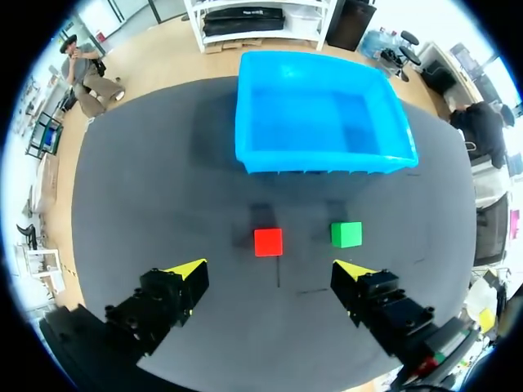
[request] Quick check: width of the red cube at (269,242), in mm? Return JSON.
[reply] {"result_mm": 30}
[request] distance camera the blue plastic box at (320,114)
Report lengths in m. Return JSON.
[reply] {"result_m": 0.231}
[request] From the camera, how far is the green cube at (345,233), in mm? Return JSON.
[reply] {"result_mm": 185}
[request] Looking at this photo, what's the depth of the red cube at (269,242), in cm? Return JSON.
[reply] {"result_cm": 18.1}
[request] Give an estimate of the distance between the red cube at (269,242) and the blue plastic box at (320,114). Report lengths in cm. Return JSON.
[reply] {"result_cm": 19.8}
